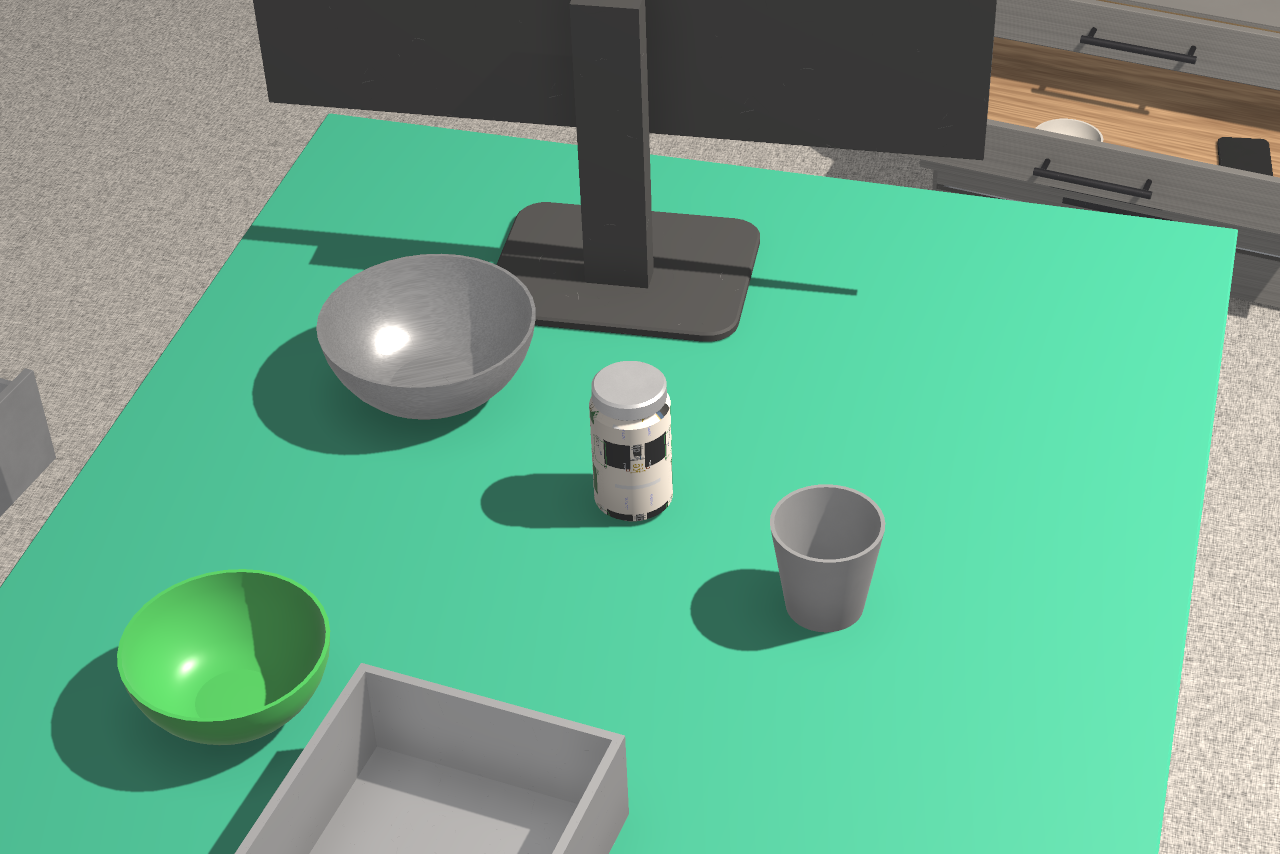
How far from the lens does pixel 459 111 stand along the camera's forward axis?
6.166 ft

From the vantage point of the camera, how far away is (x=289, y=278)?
197.0 centimetres

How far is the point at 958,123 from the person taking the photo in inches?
70.65

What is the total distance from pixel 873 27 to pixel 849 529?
15.88 inches

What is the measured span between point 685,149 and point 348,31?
1.785 m

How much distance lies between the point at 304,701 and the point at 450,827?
13.5cm

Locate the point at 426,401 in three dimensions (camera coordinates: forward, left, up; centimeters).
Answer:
(175.3, 16.5, 2.0)

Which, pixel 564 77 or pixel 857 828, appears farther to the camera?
pixel 564 77

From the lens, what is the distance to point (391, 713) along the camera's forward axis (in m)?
1.519

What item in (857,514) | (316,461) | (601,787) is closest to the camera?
(601,787)

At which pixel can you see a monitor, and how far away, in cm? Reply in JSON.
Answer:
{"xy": [636, 91], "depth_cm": 180.2}

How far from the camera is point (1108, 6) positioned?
3.050 meters

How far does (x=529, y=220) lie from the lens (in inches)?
79.11

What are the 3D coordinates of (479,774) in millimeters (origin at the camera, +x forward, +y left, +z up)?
(1525, 108, -234)

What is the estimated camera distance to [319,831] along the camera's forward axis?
58.56 inches

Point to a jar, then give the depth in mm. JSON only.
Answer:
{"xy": [631, 441], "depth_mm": 1660}

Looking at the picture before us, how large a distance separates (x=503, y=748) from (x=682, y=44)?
0.610m

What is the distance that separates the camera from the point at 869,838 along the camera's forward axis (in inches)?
58.24

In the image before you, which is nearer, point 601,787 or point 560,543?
point 601,787
